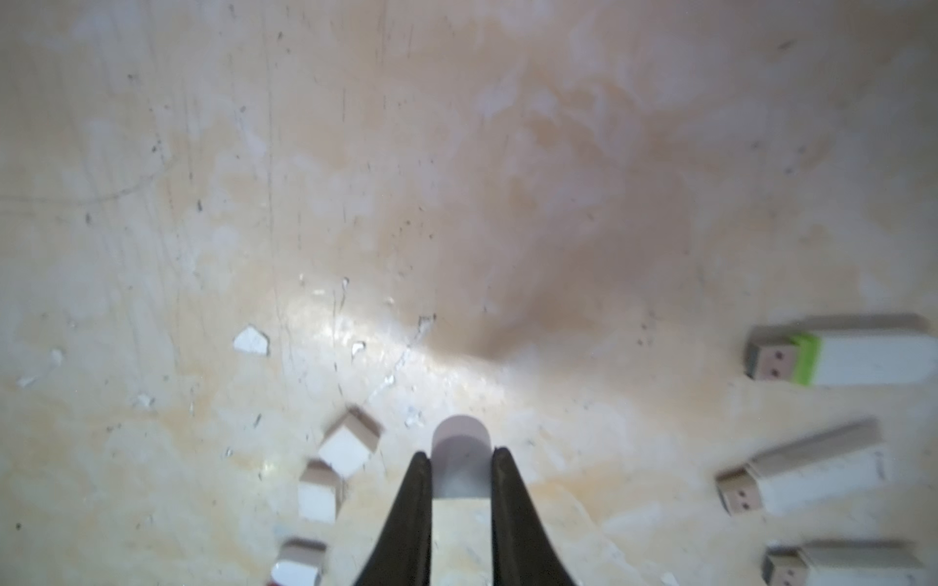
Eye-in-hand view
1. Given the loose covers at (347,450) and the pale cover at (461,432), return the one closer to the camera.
That's the pale cover.
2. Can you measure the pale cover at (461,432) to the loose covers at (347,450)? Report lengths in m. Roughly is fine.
That's roughly 0.06m.
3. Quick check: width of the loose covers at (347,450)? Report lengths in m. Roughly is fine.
Close to 0.02m.
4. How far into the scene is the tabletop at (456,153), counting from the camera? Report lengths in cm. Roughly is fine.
It's 10cm away.
